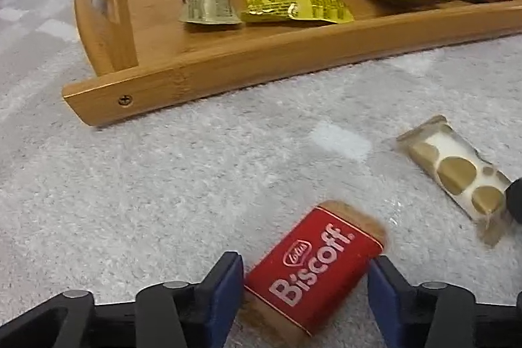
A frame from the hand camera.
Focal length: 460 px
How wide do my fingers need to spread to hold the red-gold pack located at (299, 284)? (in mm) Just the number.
33
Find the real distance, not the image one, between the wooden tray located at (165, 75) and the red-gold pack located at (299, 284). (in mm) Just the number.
130
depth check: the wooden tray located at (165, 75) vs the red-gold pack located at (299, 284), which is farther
wooden tray
